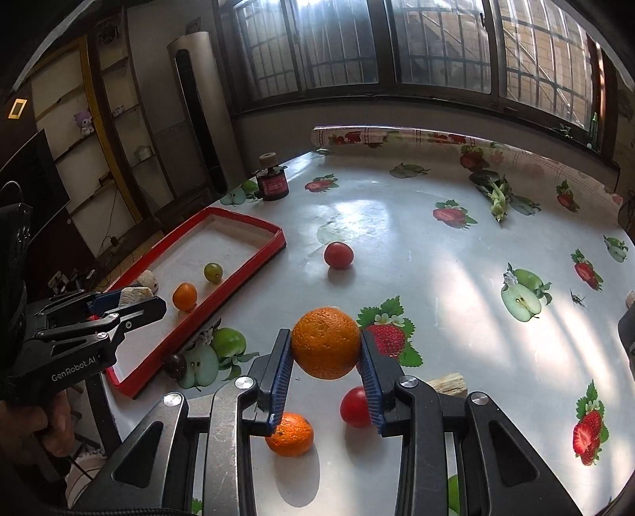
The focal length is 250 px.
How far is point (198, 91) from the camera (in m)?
1.289
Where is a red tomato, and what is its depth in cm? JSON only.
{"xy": [353, 409], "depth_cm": 15.6}
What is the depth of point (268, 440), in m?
0.143
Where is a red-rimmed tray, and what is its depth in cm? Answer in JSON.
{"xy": [241, 242], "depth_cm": 36.5}
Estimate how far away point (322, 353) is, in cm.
10.3
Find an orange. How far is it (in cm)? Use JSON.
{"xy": [325, 337], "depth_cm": 10.5}
